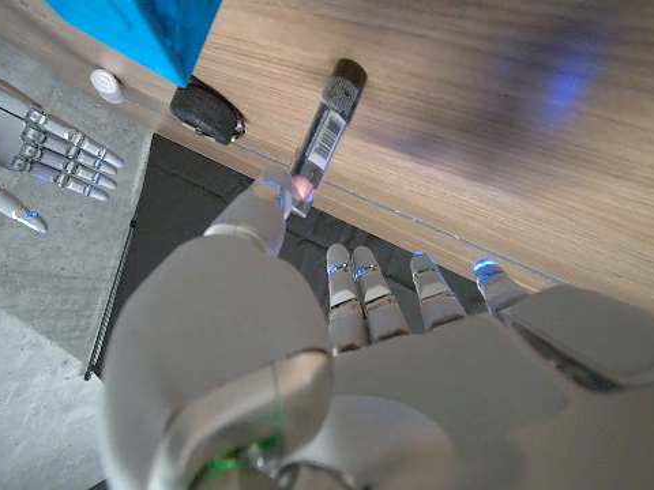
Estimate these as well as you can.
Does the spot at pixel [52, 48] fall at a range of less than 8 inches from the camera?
No
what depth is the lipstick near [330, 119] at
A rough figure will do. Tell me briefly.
Close to 6 inches.
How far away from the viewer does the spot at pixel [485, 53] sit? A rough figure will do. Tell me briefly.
Looks like 5 inches.
